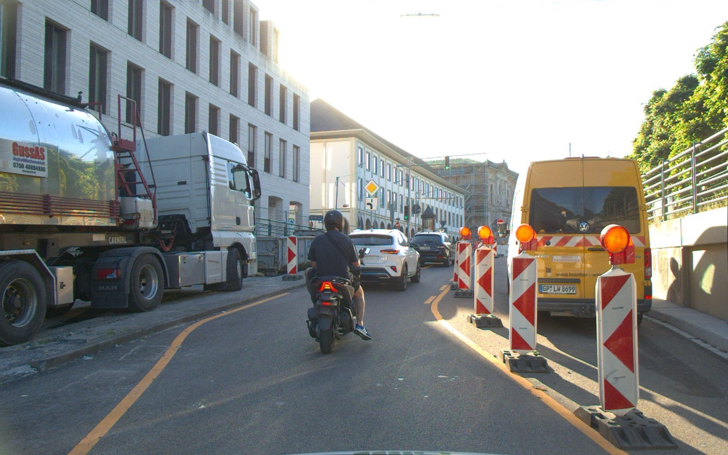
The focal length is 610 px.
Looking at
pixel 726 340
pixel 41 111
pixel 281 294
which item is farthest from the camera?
pixel 281 294

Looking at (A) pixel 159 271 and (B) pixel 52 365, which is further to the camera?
(A) pixel 159 271

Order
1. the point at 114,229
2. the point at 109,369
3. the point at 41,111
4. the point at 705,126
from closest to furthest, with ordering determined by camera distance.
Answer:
1. the point at 109,369
2. the point at 41,111
3. the point at 114,229
4. the point at 705,126

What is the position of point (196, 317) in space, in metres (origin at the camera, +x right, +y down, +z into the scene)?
(-2.81, 1.46, 9.93)

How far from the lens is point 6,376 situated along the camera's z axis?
619 centimetres

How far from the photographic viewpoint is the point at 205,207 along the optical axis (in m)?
13.6

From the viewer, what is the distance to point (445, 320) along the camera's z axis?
1014 centimetres

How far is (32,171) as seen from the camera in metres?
8.15

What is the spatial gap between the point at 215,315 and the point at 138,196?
8.84 ft

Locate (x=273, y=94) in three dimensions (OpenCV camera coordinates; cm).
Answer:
(-657, -845, 4193)

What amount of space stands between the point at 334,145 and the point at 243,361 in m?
54.3

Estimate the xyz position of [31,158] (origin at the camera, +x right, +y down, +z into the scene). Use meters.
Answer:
(-4.50, -0.83, 8.14)

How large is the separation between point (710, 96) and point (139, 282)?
26479mm

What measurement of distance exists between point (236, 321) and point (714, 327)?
7.10 metres

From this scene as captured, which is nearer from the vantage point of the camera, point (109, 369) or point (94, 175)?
point (109, 369)

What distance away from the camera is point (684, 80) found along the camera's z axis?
3682 cm

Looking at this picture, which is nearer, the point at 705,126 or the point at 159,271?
the point at 159,271

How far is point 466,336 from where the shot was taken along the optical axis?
8645mm

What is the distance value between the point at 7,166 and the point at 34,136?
706mm

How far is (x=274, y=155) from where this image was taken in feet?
137

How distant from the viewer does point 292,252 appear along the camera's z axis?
17409mm

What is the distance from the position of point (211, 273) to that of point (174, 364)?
607cm

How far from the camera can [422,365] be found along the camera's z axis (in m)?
6.84
